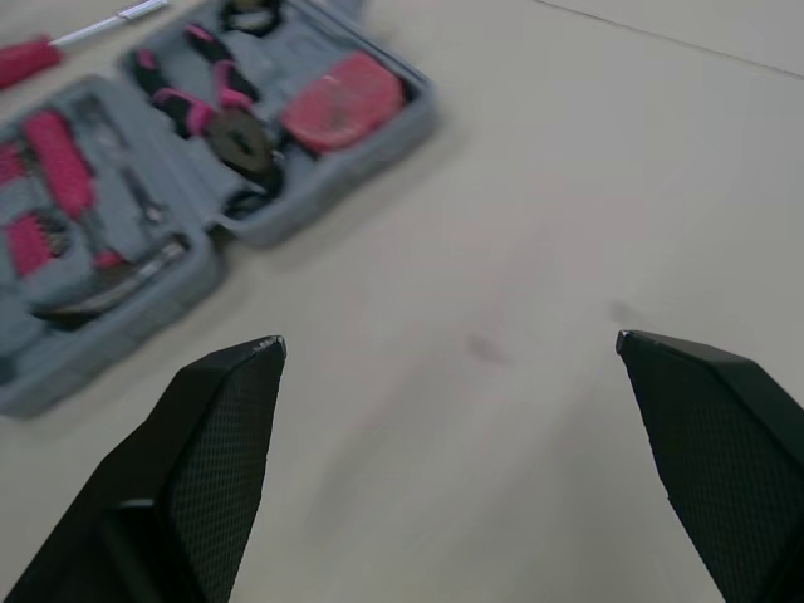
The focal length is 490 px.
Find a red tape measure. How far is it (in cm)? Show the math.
Pixel: (339, 101)
Edge pixels: (298, 140), (391, 71)
Size in the image = √((391 − 298)² + (140 − 71)²) = 116 px
Real size ≈ 5.6 cm
Depth = focal length × real size / size in the image = 490 × 5.6 / 116 = 23.7 cm
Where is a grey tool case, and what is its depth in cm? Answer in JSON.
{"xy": [405, 130], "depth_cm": 23.2}
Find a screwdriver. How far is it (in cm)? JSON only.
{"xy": [28, 58], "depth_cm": 36.1}
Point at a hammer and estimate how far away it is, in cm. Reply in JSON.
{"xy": [132, 275], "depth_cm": 22.0}
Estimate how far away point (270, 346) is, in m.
0.094
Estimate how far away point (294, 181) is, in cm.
24.0
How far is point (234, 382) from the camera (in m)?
0.073
